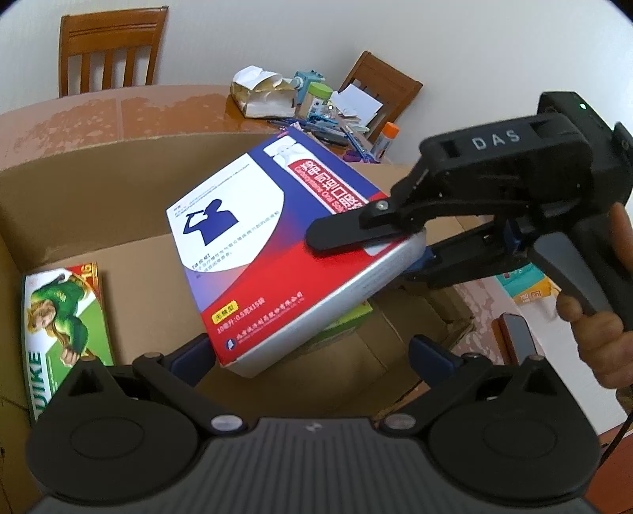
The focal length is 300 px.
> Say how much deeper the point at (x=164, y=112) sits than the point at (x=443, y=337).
18.3 cm.
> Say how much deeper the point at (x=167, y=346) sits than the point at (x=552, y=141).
10.8 cm.
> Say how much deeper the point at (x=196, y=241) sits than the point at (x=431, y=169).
6.7 cm.
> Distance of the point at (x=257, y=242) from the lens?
Close to 15.3 cm.
